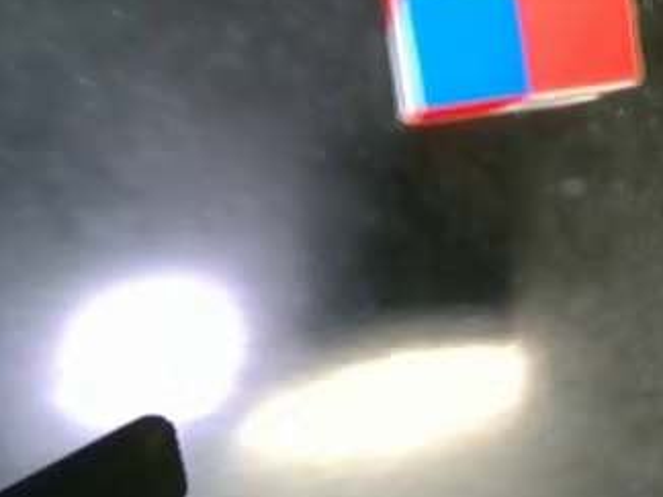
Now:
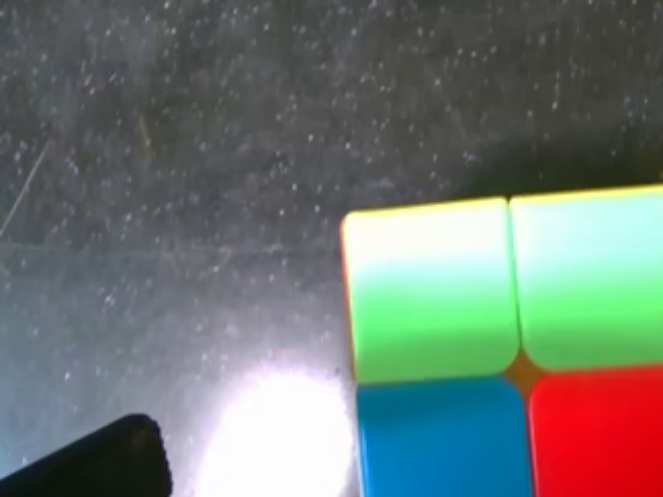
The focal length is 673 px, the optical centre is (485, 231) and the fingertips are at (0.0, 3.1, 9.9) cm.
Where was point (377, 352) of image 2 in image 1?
out of view
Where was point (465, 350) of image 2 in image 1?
out of view
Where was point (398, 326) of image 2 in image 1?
out of view
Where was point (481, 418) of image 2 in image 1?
[485, 11]
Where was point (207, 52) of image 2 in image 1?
out of view
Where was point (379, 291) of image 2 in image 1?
out of view
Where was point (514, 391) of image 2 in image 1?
out of view
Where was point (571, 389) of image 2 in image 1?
out of view
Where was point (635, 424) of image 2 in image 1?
[586, 8]
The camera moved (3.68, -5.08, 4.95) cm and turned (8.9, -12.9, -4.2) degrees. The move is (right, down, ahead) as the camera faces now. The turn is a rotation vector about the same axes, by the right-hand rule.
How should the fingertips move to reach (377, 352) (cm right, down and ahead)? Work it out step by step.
In image 1: out of view, so can't triangulate
Estimated depth ≈ 9.9 cm
Right of the camera = (x − centre x) × depth ÷ focal length = (377 − 485) × 9.9 ÷ 673 = -1.6 cm
Down from the camera = (y − centre y) × depth ÷ focal length = (352 − 231) × 9.9 ÷ 673 = 1.8 cm
From the fingertips = (right, down, depth) − fingertips = (-1.6, 1.8, 9.9) − (0.0, 3.1, 9.9) = (-1.6, -1.3, 0.0) cm
Would closing now pinch that exact spot? maybe
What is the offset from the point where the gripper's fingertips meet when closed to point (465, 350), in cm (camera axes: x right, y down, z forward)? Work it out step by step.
In image 1: out of view, so can't triangulate
Estimated depth ≈ 9.8 cm
Right of the camera = (x − centre x) × depth ÷ focal length = (465 − 485) × 9.8 ÷ 673 = -0.3 cm
Down from the camera = (y − centre y) × depth ÷ focal length = (350 − 231) × 9.8 ÷ 673 = 1.7 cm
From the fingertips = (right, down, depth) − fingertips = (-0.3, 1.7, 9.8) − (0.0, 3.1, 9.9) = (-0.3, -1.4, -0.1) cm
Would closing now pinch that exact spot? maybe
